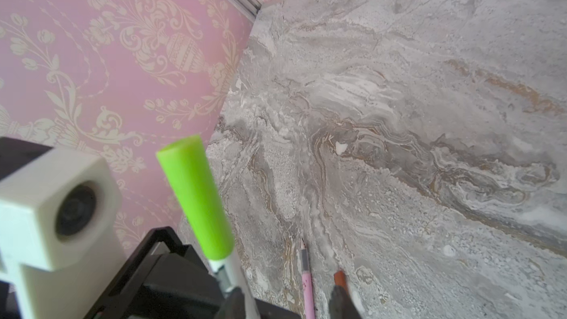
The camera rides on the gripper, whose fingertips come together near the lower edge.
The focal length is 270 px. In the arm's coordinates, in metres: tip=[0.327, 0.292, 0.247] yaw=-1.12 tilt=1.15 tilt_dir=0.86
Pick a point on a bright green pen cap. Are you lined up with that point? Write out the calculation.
Bright green pen cap: pixel (198, 196)
Spot straight below the gripper: (454, 313)
Gap right in the picture ≈ 0.003 m
Gap up in the picture ≈ 0.024 m
Picture right, in the arm's axes = (cos(yaw), sin(yaw)) = (cos(-1.12), sin(-1.12)) = (0.436, -0.900)
Picture up, in the arm's axes = (-sin(yaw), cos(yaw)) = (0.900, 0.436)
Move = gap right · picture right + gap up · picture up = 0.003 · (0.436, -0.900) + 0.024 · (0.900, 0.436) = (0.023, 0.008) m
Goal = tip + move = (0.327, 0.292) + (0.023, 0.008) = (0.350, 0.300) m
Length of the move = √(0.023² + 0.008²) = 0.024 m
Lined up (within 0.02 m)? 0.024 ≥ 0.02, so no
